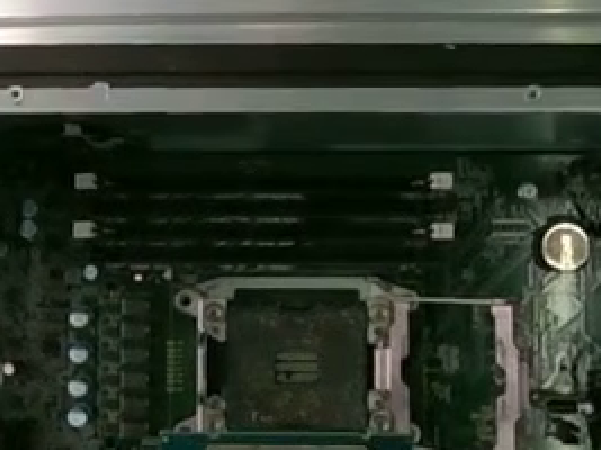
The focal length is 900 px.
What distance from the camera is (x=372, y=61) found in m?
0.237

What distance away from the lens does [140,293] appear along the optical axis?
1.244 feet

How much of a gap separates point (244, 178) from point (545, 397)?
0.157m

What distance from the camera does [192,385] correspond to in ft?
1.240

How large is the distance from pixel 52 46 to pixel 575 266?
9.57 inches

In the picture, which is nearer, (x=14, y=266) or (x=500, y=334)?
(x=500, y=334)

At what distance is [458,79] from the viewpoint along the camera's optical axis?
0.238 metres

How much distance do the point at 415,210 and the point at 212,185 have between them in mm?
86

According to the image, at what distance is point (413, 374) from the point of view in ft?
1.258

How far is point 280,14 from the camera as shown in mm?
413

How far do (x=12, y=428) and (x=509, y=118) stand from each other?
0.805ft

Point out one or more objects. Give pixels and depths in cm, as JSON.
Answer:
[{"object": "motherboard socket", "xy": [284, 358], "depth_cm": 37.9}]

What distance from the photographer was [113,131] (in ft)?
1.145

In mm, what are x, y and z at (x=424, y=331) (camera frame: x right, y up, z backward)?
(52, -45, -384)

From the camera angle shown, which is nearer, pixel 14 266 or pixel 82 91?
pixel 82 91

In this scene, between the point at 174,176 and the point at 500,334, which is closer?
the point at 500,334

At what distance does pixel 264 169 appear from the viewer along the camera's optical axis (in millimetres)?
383

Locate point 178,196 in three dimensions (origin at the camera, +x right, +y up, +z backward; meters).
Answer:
(-0.052, 0.012, -0.381)
